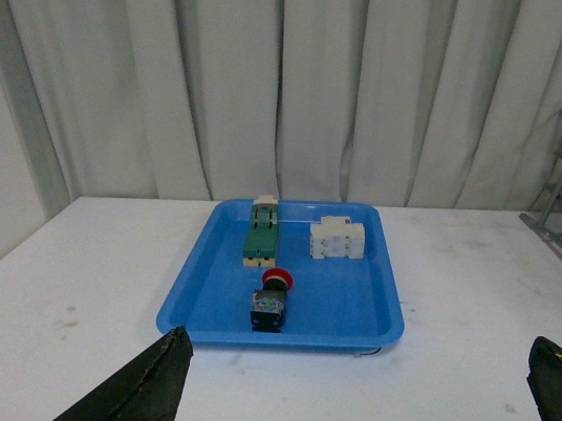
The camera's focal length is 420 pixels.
**Tell me how far the end effector's fingertips are from the blue tray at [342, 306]. No need to be exact.**
42 centimeters.

